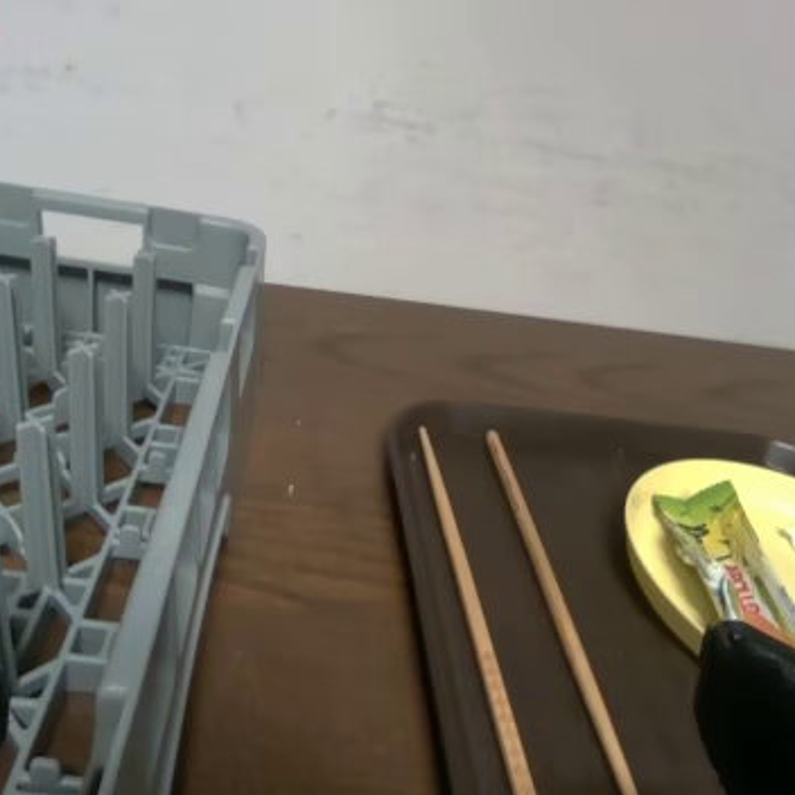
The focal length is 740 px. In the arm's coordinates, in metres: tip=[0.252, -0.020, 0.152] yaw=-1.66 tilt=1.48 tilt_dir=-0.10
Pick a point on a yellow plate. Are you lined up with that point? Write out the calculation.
Yellow plate: pixel (784, 504)
Going straight down, the gripper lands: below the picture
Offset right in the picture ≈ 0.290 m
Offset up in the picture ≈ 0.274 m
Picture right, in the arm's axes = (cos(yaw), sin(yaw)) = (cos(-1.66), sin(-1.66)) = (-0.089, -0.996)
Picture up, in the arm's axes = (-sin(yaw), cos(yaw)) = (0.996, -0.089)
Move = offset right × picture right + offset up × picture up = 0.290 × (-0.089, -0.996) + 0.274 × (0.996, -0.089) = (0.247, -0.313) m
Goal = tip + move = (0.252, -0.020) + (0.247, -0.313) = (0.499, -0.333) m
Distance to move = √(0.247² + (-0.313)²) = 0.399 m
Lined up (within 0.02 m)? 0.399 ≥ 0.02, so no
